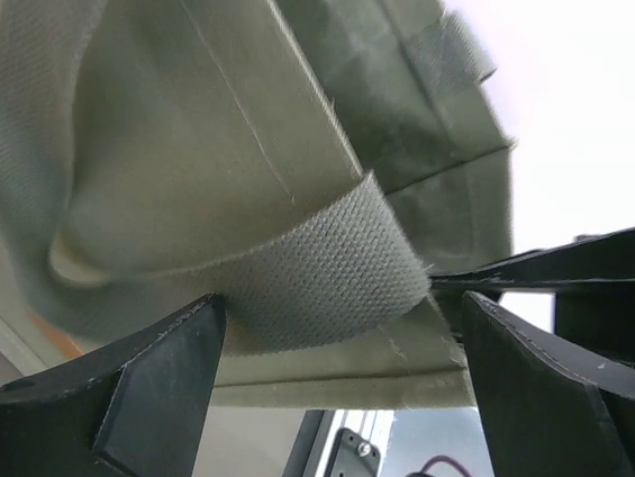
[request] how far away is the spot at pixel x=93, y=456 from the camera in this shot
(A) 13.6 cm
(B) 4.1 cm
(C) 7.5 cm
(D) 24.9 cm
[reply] C
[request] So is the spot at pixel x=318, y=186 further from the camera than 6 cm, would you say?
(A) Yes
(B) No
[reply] A
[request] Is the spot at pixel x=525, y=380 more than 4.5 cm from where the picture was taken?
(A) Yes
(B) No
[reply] A
